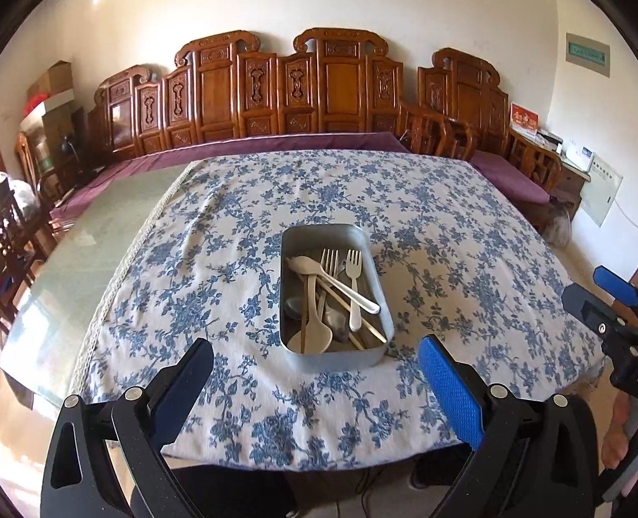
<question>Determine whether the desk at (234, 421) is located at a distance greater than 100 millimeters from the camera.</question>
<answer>Yes.</answer>
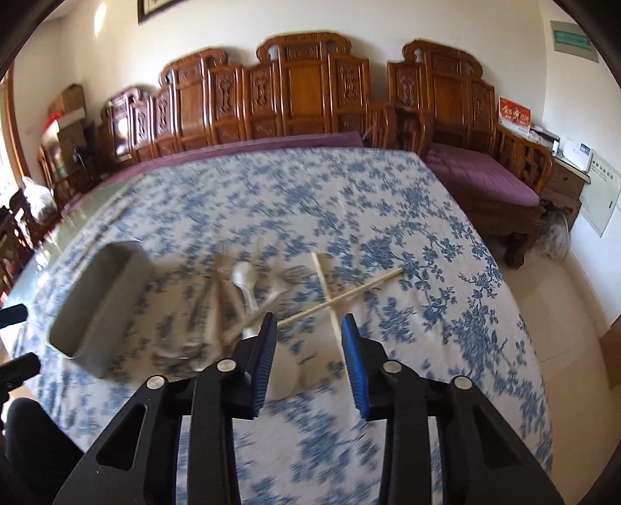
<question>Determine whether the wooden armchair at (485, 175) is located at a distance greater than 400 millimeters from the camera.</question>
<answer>Yes.</answer>
